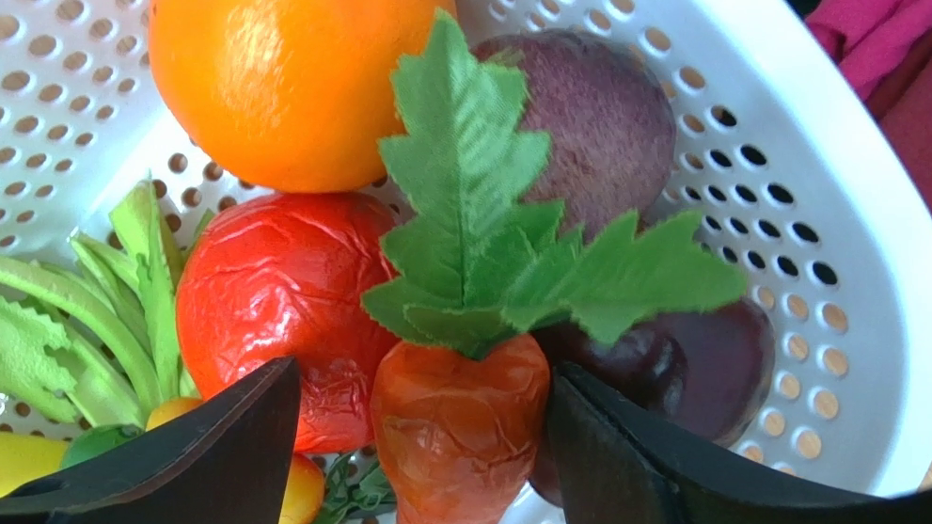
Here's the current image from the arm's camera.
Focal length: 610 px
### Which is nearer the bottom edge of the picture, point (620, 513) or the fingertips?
Point (620, 513).

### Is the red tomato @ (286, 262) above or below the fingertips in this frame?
Above.

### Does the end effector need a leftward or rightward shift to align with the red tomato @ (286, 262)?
Left.

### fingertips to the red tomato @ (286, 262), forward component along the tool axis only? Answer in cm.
2.2cm.

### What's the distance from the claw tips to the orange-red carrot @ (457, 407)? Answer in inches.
1.2in.

